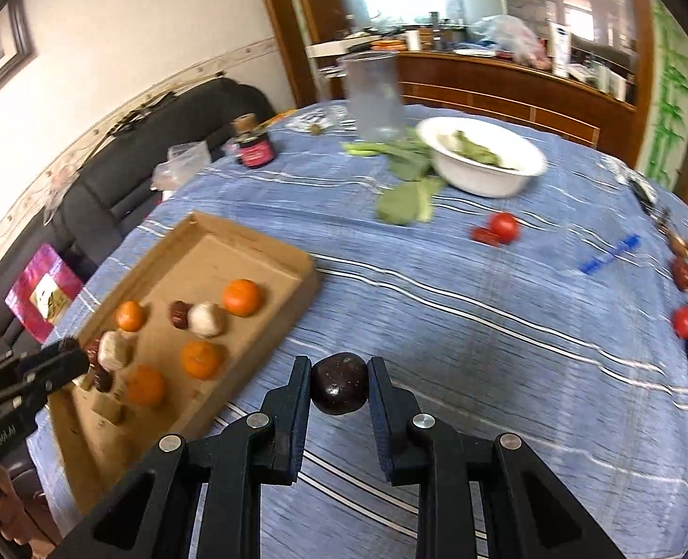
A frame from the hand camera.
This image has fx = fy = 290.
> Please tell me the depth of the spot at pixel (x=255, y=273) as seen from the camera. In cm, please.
around 27.6 centimetres
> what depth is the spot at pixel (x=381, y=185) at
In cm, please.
around 33.2 centimetres
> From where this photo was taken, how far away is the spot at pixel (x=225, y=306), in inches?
around 10.0 inches
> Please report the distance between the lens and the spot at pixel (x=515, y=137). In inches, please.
around 11.5 inches
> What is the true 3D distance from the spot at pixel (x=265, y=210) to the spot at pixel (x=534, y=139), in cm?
around 43.8 centimetres
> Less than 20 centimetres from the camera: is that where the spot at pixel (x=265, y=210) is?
no
